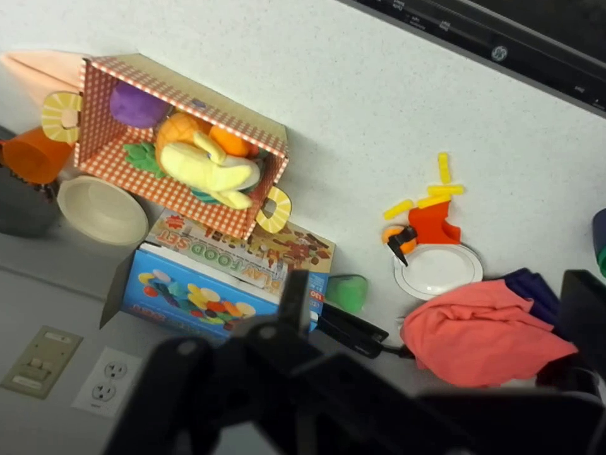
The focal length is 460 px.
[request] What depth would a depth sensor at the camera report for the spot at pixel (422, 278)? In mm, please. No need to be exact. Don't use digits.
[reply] Eight hundred nineteen millimetres.
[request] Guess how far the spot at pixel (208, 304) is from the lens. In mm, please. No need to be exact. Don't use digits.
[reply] Seven hundred twenty millimetres.
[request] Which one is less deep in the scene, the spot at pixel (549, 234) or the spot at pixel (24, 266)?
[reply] The spot at pixel (549, 234).
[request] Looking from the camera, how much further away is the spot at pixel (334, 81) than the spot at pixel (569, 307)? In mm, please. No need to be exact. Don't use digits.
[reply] Four hundred eighty-two millimetres.
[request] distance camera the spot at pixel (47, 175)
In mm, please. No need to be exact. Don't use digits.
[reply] Seven hundred eighty-four millimetres.
